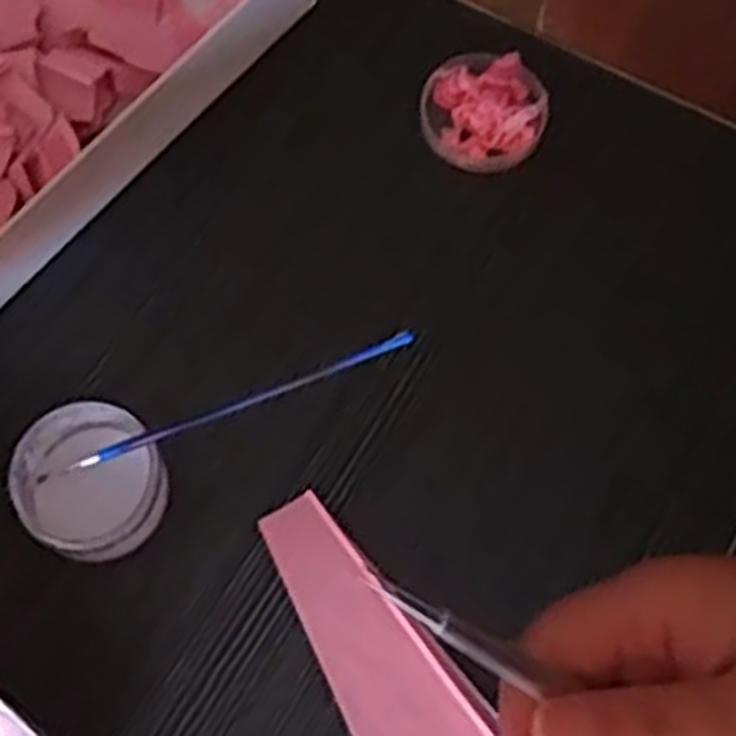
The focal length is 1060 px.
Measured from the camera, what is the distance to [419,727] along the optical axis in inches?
14.35

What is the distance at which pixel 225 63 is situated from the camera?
45.3 centimetres

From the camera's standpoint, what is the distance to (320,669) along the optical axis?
371mm

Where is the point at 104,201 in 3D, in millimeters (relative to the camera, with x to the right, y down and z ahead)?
(-110, -69, 434)

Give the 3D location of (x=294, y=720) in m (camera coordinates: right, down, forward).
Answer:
(-0.025, 0.117, 0.365)

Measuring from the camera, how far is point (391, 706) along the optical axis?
36.7 centimetres

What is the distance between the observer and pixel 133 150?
0.438 m

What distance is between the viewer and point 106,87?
17.28 inches

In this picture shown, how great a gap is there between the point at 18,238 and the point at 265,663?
0.613 ft

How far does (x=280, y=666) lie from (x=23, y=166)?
21.5 centimetres

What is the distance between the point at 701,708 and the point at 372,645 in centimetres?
12.4

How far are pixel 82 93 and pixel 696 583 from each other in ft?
0.997

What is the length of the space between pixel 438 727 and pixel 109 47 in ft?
0.998

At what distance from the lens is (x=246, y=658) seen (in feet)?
1.216

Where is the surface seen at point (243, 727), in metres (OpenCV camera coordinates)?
(-0.042, 0.119, 0.363)

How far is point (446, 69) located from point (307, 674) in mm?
247

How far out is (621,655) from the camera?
0.966ft

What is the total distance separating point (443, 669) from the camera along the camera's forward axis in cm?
37.1
